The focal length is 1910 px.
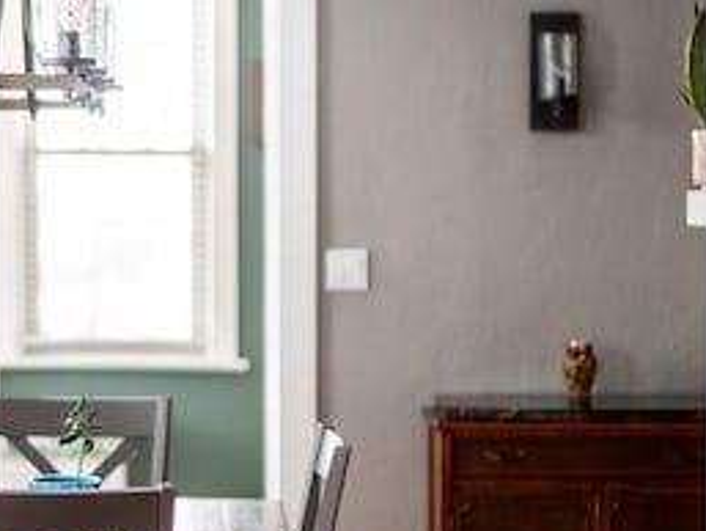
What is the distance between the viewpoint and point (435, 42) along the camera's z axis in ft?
17.2

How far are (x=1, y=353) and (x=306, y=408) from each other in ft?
6.11

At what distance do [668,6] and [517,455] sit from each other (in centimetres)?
130

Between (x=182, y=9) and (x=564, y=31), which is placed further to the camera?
(x=182, y=9)

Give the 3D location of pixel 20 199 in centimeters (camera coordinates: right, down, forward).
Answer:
(-118, -23, 671)

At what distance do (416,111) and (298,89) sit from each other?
0.33 metres

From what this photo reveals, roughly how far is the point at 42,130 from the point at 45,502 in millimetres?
4007

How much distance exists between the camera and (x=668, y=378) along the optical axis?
5349 millimetres

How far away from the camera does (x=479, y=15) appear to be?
5.25m

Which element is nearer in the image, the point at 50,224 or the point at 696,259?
the point at 696,259

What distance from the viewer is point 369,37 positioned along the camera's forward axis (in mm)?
5222

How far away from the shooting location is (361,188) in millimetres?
5241

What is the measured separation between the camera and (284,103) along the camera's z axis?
5.20 m

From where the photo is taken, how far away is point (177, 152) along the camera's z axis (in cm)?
676

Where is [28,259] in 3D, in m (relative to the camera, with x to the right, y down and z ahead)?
(-1.15, -0.02, 6.73)

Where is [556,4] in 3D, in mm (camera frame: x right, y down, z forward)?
(546, -707, 5274)

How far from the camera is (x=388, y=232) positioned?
207 inches

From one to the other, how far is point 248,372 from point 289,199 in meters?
1.64

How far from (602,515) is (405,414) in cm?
62

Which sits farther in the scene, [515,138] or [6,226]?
[6,226]

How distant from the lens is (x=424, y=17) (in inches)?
206
